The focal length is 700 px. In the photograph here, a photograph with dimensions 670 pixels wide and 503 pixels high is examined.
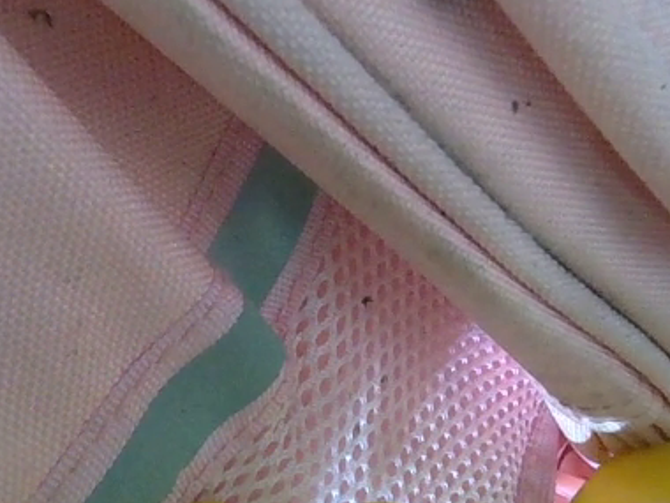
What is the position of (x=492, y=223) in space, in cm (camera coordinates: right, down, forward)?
(2.0, -0.4, 9.1)

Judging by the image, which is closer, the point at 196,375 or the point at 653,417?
the point at 196,375

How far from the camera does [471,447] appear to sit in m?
0.11

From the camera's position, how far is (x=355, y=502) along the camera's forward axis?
99 mm

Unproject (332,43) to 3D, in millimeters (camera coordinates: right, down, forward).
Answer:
(0, -23, 79)

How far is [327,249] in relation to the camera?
98mm

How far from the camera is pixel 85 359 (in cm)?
7.5

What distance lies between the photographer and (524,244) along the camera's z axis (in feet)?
0.31

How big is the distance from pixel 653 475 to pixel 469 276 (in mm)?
47

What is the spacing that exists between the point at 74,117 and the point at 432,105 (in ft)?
0.14

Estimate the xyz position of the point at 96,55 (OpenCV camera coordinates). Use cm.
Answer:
(-2.8, -2.3, 8.0)

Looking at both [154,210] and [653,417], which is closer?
[154,210]

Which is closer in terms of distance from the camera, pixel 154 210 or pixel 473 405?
pixel 154 210

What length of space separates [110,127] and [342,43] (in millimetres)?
29

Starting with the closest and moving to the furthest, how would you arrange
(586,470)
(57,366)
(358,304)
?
(57,366), (358,304), (586,470)

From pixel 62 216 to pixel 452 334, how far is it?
0.06m

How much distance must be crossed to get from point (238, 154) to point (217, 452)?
0.04 metres

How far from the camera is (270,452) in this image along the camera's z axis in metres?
0.09

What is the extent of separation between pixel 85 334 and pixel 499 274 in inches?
2.14

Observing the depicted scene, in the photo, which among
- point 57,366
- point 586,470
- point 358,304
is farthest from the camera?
point 586,470

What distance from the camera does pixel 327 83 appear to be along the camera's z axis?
0.08 metres

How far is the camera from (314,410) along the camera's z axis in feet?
0.32

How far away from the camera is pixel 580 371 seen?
4.14 inches
